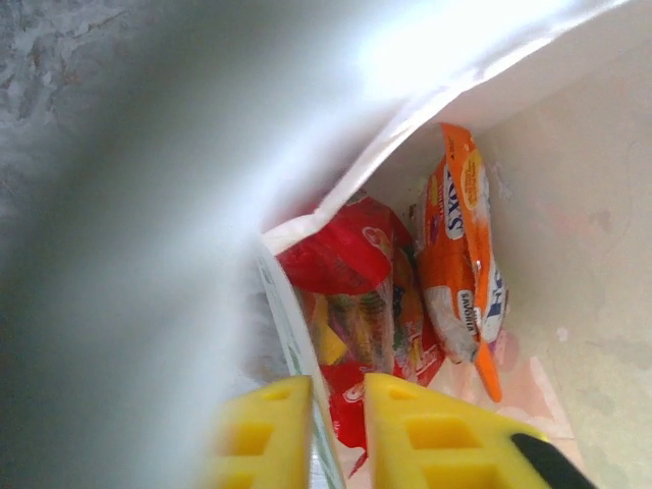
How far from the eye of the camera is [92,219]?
1.015 ft

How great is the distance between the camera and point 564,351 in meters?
0.21

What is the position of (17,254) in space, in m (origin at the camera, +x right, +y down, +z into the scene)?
(-0.238, 0.007, 0.300)

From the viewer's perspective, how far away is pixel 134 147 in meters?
0.32

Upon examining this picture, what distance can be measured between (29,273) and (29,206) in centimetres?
5.2

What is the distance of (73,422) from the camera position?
29.9 centimetres

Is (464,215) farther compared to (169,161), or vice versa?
(169,161)

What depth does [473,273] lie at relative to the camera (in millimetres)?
191

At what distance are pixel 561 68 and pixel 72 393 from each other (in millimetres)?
367

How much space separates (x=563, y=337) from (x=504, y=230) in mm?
66

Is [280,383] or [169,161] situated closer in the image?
[280,383]

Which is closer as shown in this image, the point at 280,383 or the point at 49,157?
the point at 280,383

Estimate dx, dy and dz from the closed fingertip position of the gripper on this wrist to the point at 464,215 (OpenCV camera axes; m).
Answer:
(0.062, -0.049, 0.097)

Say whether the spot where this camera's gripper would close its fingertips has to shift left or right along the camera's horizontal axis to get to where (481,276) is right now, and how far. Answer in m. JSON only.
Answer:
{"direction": "right", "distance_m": 0.069}

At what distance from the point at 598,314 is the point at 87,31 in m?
0.40

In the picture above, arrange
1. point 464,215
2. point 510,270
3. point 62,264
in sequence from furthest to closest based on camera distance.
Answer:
point 62,264, point 510,270, point 464,215

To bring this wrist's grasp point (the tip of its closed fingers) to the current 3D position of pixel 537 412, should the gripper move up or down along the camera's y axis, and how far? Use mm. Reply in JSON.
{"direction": "down", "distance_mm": 59}

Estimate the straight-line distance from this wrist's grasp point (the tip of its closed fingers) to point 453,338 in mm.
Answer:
145

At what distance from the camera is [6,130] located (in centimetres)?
30.4

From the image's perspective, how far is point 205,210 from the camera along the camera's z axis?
1.056 ft

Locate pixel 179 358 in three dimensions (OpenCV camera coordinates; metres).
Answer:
(-0.119, 0.089, 0.313)

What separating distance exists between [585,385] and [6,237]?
0.39 metres

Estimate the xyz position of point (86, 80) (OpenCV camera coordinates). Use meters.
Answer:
(-0.195, -0.131, 0.314)

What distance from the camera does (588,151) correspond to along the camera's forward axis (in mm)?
164

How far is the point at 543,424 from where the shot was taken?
0.713 ft

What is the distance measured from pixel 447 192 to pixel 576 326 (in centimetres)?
9.3

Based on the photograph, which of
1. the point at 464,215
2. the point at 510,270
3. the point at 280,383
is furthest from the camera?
the point at 510,270
